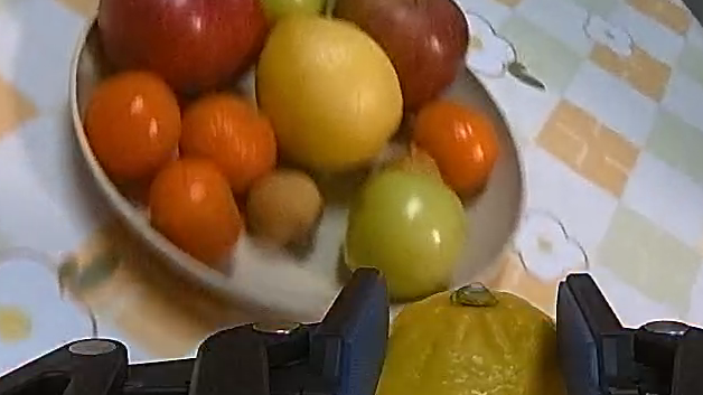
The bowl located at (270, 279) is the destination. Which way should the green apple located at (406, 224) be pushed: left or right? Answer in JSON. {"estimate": "left"}
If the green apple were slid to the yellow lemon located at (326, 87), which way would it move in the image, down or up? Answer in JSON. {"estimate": "up"}
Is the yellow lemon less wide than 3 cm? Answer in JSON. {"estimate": false}
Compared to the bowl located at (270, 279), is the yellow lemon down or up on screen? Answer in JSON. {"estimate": "up"}
